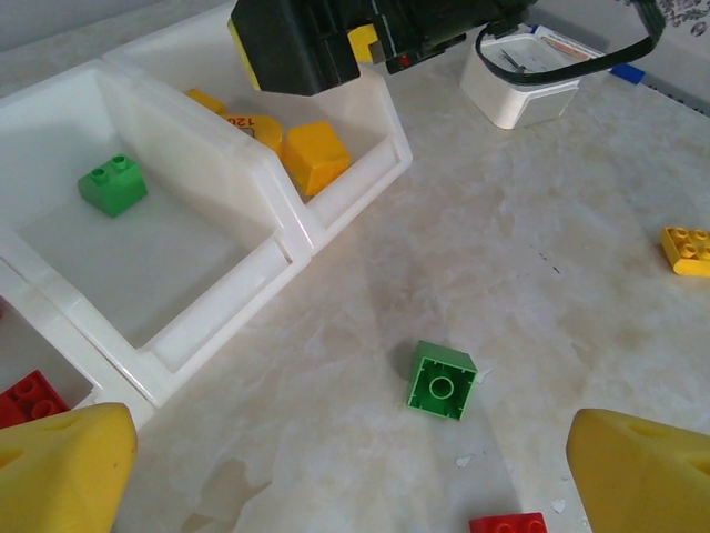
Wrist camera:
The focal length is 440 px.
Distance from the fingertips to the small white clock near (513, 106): 0.382 m.
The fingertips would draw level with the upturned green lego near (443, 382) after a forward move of 0.125 m.
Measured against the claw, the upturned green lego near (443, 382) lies right.
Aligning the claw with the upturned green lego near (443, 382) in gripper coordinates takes 0.052 m right and 0.093 m down.
